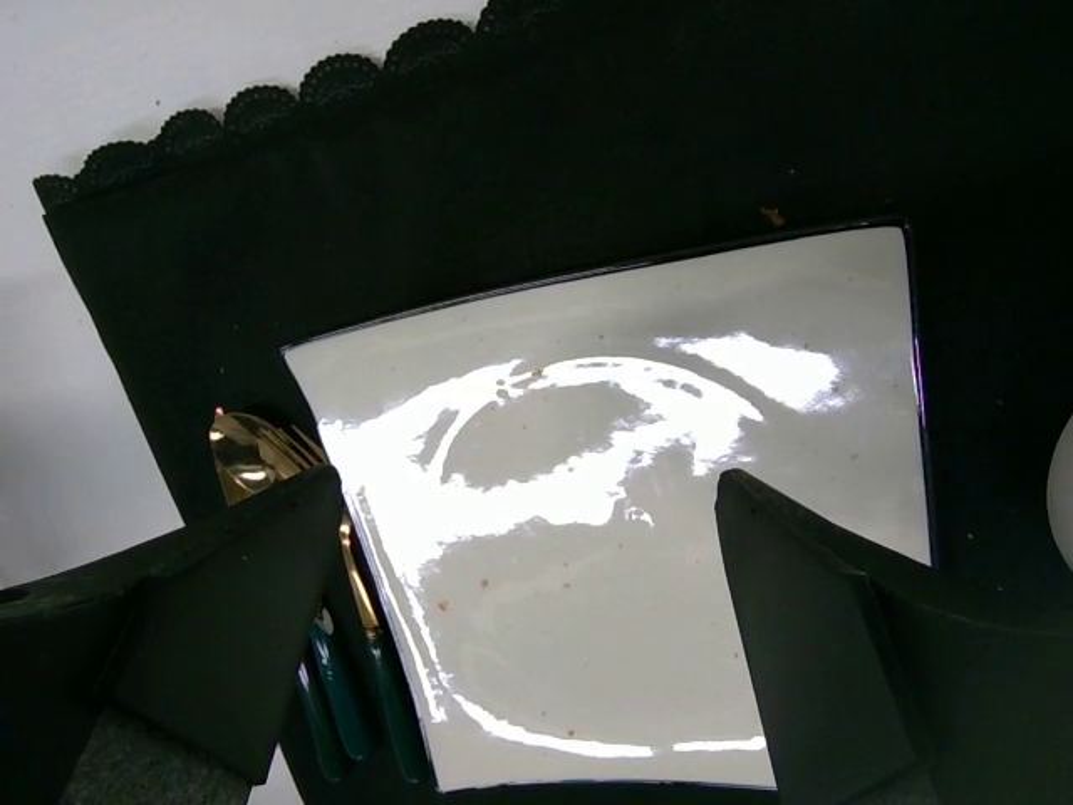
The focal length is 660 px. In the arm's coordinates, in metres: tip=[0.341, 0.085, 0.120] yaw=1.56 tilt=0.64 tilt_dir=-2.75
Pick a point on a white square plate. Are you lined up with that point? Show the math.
White square plate: pixel (530, 443)
Where the gripper would land if lowered straight down: (606, 383)
Offset right in the image ≈ -0.029 m
Offset up in the image ≈ -0.025 m
Image right, in the arm's axes = (cos(yaw), sin(yaw)) = (cos(1.56), sin(1.56)) = (0.011, 1.000)
Image up, in the arm's axes = (-sin(yaw), cos(yaw)) = (-1.000, 0.011)
Move = offset right · image right + offset up · image up = -0.029 · (0.011, 1.000) + (-0.025) · (-1.000, 0.011) = (0.025, -0.029) m
Target = tip + move = (0.341, 0.085) + (0.025, -0.029) = (0.366, 0.056) m
Length of the move = √(0.025² + (-0.029)²) = 0.038 m
Lined up (within 0.02 m)? 0.038 ≥ 0.02, so no
